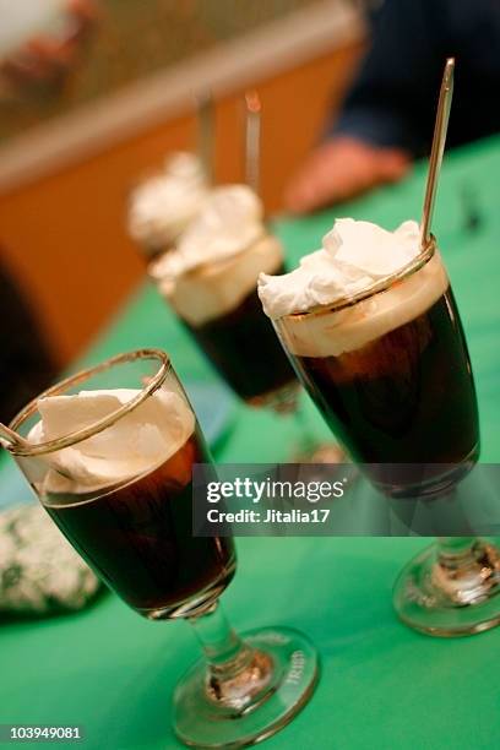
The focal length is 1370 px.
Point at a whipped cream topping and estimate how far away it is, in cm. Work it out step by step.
Location: (347, 278)
Edge pixels: (276, 322), (438, 254)
Size in pixels = sqrt((438 - 276)^2 + (322 - 254)^2) = 176 px
Actual size ≈ 7.3 cm
Depth = focal length * actual size / size in pixels = 1370 * 7.3 / 176 = 56.8 cm
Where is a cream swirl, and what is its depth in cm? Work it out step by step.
Location: (113, 441)
Edge pixels: (31, 441), (194, 423)
Size in pixels = sqrt((194 - 31)^2 + (441 - 423)^2) = 164 px
Actual size ≈ 6.8 cm
Depth = focal length * actual size / size in pixels = 1370 * 6.8 / 164 = 56.8 cm
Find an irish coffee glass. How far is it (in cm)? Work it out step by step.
Location: (245, 336)
Edge pixels: (206, 262), (314, 461)
Size in pixels = sqrt((314 - 206)^2 + (461 - 262)^2) = 226 px
Actual size ≈ 12.8 cm
Depth = focal length * actual size / size in pixels = 1370 * 12.8 / 226 = 77.6 cm
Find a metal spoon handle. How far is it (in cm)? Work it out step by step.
Location: (438, 151)
Edge pixels: (423, 246), (452, 58)
Size in pixels = sqrt((452 - 423)^2 + (246 - 58)^2) = 190 px
Actual size ≈ 8.0 cm
Depth = focal length * actual size / size in pixels = 1370 * 8.0 / 190 = 57.7 cm
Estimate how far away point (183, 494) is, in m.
0.58
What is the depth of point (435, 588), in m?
0.60
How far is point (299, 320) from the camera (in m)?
0.56
